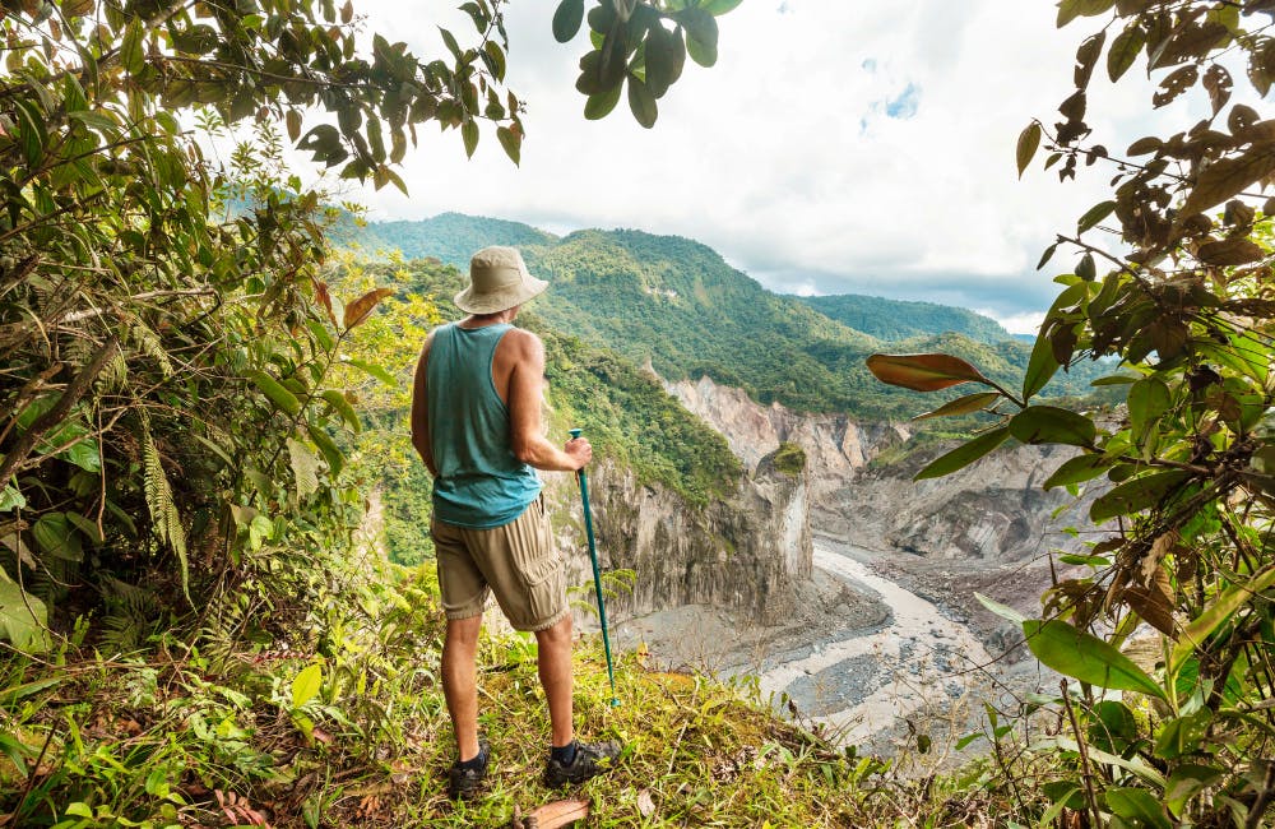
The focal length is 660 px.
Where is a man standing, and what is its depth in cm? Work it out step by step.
Position in the image: (496, 506)
Opposite edges: (477, 254), (546, 782)
Size in the image = √((546 - 477)² + (782 - 254)²) = 532 px
Real size ≈ 174.9 cm
Distance from the camera = focal length × real size / size in the image = 660 × 174.9 / 532 = 217.0 cm
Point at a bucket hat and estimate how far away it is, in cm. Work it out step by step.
Position in the image: (497, 282)
Opposite edges: (454, 300), (527, 271)
Size in the image = √((527 - 454)² + (300 - 271)²) = 79 px
Real size ≈ 26.0 cm
Distance from the camera = focal length × real size / size in the image = 660 × 26.0 / 79 = 217.2 cm
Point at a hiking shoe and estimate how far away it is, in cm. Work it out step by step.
Position in the image: (582, 764)
Opposite edges: (545, 781), (619, 746)
Size in the image = √((619 - 545)² + (781 - 746)²) = 82 px
Real size ≈ 27.4 cm
Distance from the camera = focal length × real size / size in the image = 660 × 27.4 / 82 = 220.5 cm
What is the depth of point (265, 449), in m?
2.164
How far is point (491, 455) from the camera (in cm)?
215.4
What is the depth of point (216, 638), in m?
2.215
